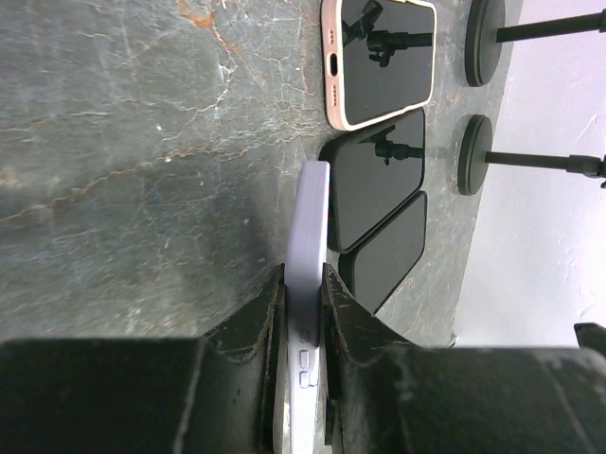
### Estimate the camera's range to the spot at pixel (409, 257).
Somewhere near 36.5 centimeters.

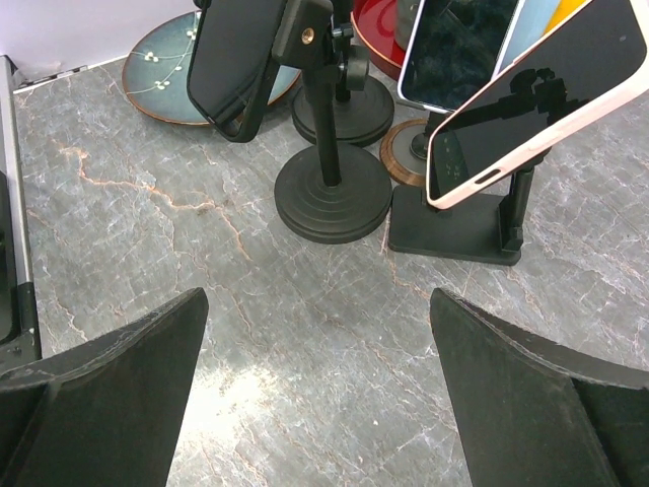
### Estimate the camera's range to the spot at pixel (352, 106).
Somewhere near 42.1 centimeters.

